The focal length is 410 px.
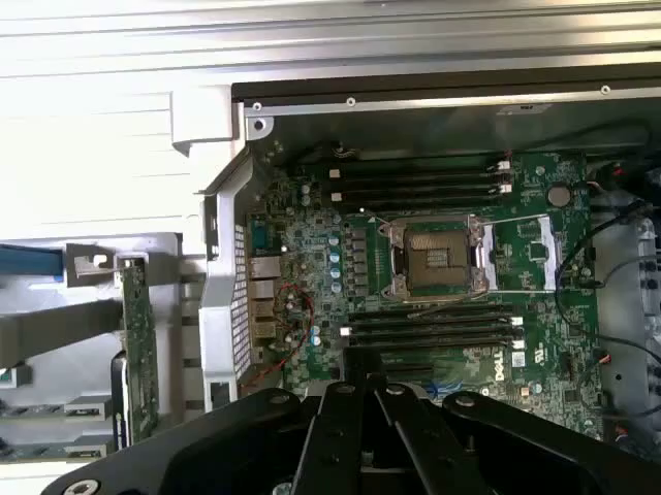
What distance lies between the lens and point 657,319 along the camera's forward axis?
1.140 ft

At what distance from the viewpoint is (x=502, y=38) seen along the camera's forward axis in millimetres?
381

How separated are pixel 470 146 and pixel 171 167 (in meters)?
0.277

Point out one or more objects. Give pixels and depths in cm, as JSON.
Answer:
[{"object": "ram", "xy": [138, 340], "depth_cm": 32.1}]

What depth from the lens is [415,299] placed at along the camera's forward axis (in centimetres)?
36.4

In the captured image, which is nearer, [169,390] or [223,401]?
[223,401]

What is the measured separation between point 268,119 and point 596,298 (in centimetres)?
33.1

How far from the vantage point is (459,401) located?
0.105m

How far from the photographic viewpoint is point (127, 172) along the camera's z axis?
1.290 ft

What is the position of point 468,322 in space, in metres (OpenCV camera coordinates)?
(0.124, 0.063, 0.362)

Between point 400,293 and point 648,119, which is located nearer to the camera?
point 648,119

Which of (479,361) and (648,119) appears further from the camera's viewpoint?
(479,361)

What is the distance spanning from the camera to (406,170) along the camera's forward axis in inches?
14.50

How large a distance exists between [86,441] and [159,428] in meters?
0.073

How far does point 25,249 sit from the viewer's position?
1.011 ft

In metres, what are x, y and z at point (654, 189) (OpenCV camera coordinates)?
(0.277, -0.054, 0.342)

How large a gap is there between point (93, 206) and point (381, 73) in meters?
0.306

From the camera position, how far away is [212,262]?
23.1 centimetres
